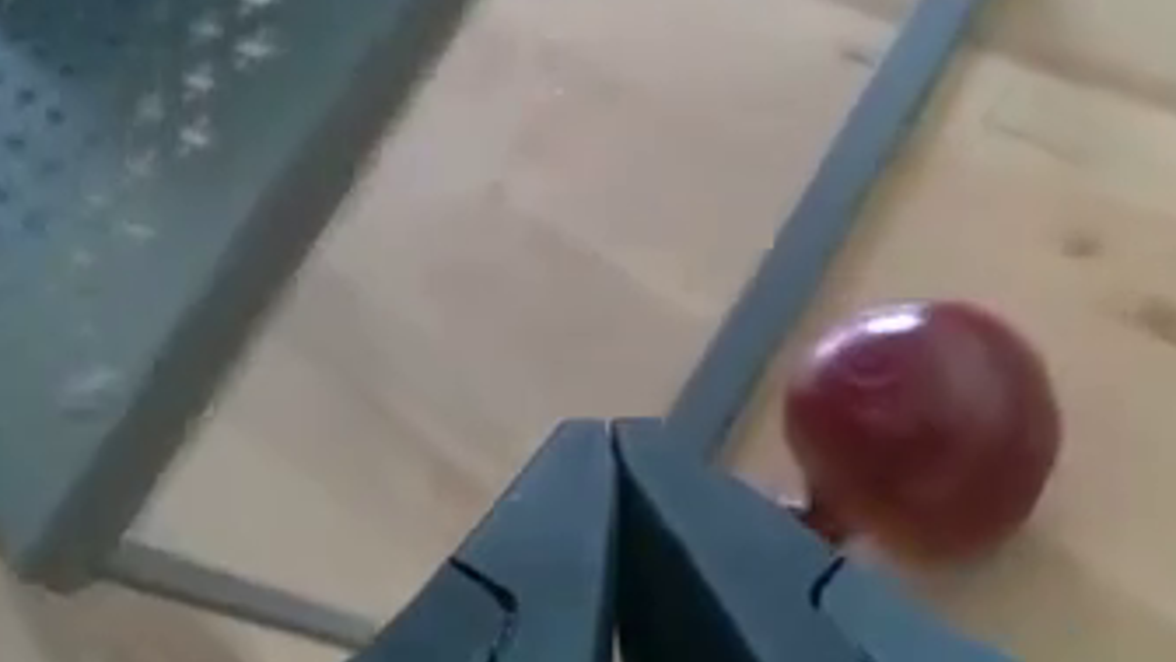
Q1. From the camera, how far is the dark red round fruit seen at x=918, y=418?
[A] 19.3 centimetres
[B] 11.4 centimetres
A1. A

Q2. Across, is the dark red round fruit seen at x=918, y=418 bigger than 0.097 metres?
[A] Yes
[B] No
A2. B

